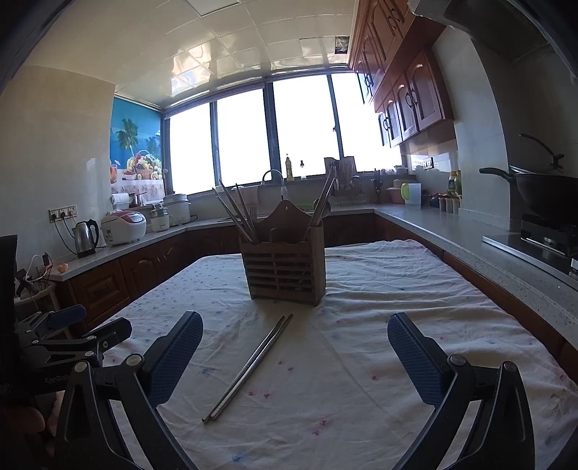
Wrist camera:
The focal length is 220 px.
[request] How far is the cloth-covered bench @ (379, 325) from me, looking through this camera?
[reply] 11.7 in
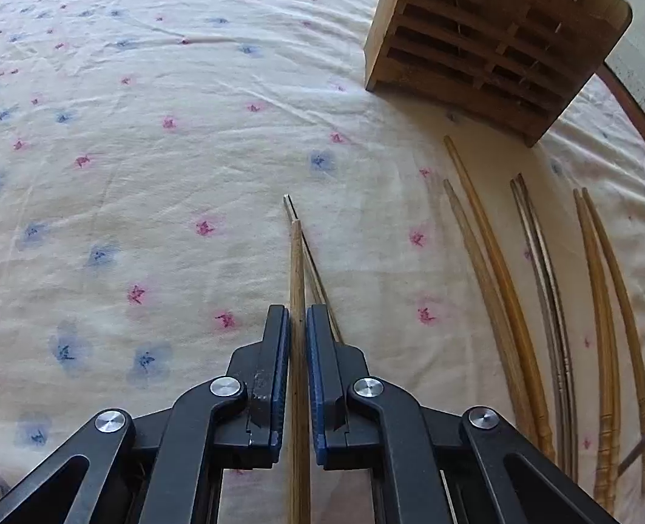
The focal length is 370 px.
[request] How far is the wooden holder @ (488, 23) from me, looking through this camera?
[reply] 6.6 in
